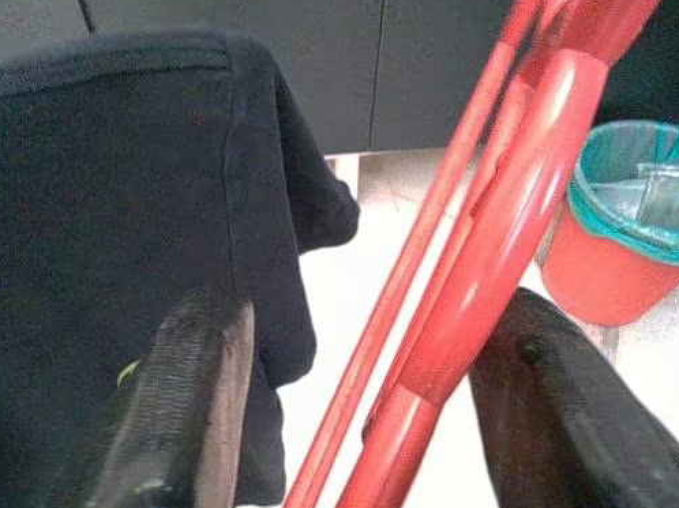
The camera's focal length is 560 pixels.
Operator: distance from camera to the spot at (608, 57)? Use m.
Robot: about 0.078 m
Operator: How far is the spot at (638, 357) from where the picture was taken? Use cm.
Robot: about 92.3 cm
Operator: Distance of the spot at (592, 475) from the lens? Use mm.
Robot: about 58 mm
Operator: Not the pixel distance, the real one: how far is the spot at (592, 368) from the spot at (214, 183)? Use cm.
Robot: about 17.0 cm
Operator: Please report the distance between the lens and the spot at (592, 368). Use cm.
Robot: about 7.0 cm
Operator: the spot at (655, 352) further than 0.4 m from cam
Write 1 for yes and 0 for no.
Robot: 1
